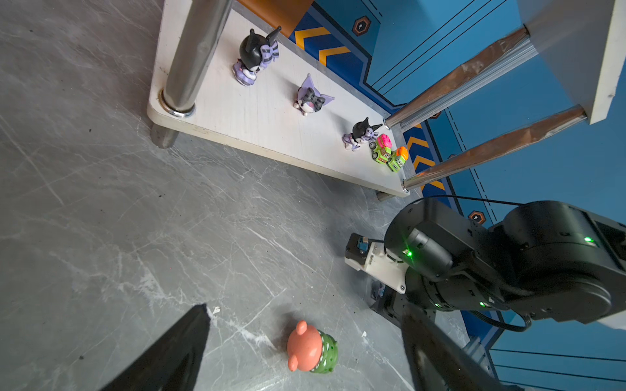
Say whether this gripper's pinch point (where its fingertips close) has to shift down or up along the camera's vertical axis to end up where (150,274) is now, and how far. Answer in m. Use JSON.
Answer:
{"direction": "down", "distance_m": 0.020}

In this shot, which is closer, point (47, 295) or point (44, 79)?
point (47, 295)

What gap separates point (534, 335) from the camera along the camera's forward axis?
23.01 inches

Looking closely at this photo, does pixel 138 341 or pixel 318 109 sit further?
pixel 318 109

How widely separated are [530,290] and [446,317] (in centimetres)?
48.3

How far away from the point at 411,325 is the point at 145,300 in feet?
0.708

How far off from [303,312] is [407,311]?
0.764 feet

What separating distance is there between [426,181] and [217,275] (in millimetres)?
429

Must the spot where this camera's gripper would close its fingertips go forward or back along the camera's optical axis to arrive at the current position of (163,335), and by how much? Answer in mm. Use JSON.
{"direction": "back", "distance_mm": 20}

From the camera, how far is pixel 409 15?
0.541m

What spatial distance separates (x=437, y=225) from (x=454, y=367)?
6.53 inches

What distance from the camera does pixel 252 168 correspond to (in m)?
0.316

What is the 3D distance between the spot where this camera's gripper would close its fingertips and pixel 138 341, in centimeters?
17.6

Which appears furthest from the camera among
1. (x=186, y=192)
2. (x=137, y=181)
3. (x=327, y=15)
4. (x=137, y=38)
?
(x=327, y=15)

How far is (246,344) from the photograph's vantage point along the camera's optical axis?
236 millimetres

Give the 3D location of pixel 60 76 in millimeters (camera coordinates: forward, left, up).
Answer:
(206, 230, 101)

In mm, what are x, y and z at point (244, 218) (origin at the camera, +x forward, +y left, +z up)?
(283, 78, -32)

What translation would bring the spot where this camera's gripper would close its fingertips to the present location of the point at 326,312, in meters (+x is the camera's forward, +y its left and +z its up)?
(0.226, -0.033, -0.114)

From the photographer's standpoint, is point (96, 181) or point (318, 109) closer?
point (96, 181)

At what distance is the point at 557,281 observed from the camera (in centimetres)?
16.8

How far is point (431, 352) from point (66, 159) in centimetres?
28.6

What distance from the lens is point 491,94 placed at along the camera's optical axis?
2.364ft

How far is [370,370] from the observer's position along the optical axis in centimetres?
33.8

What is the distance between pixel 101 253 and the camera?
0.185 metres

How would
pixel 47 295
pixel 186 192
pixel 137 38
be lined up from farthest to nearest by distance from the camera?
pixel 137 38
pixel 186 192
pixel 47 295

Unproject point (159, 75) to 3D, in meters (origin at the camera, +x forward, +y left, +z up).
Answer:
(0.201, 0.133, 0.100)

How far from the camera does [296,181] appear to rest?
36.7cm
